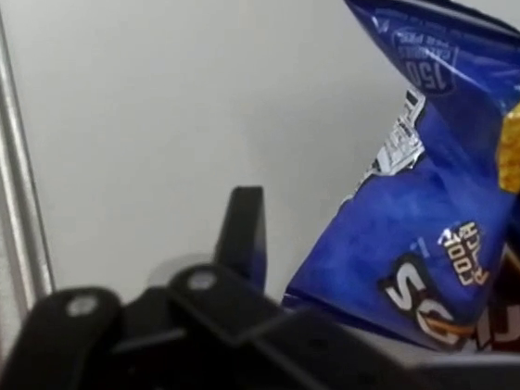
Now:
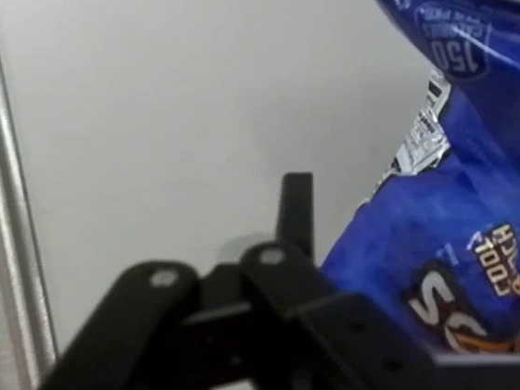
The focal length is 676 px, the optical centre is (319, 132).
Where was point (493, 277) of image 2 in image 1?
[459, 268]
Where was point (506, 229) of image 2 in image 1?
[471, 226]
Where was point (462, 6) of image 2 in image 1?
[434, 30]
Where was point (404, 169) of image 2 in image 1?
[384, 170]
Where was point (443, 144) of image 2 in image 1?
[419, 147]
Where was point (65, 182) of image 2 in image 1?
[70, 178]
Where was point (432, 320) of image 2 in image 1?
[406, 305]
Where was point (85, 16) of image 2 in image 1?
[90, 23]
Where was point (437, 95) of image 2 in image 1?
[414, 104]
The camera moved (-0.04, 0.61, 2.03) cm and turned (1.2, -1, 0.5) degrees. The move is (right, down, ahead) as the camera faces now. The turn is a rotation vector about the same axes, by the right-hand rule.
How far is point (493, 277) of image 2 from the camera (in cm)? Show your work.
Match in image 1: (459, 268)
Lens distortion: small
Without the rotation = (459, 268) rotated by (-1.2, 1, -0.5) degrees = (473, 282)
Parallax in x = 473 − 493 = -20 px
Pixels from centre = 473 − 319 = 154 px
Depth = (focal length × move right − pixels from centre × move ahead) ÷ parallax = (676 × (-0.04) − 154 × 2.03) ÷ (-20) = (-27.04 − 312.62) ÷ (-20) = -339.66 ÷ (-20) = 17.0 cm
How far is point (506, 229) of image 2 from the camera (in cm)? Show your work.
Match in image 1: (471, 226)
Lens distortion: small
Without the rotation = (471, 226) rotated by (-1.2, 1, -0.5) degrees = (485, 240)
Parallax in x = 485 − 506 = -21 px
Pixels from centre = 485 − 319 = 166 px
Depth = (focal length × move right − pixels from centre × move ahead) ÷ parallax = (676 × (-0.04) − 166 × 2.03) ÷ (-21) = (-27.04 − 336.98) ÷ (-21) = -364.02 ÷ (-21) = 17.3 cm
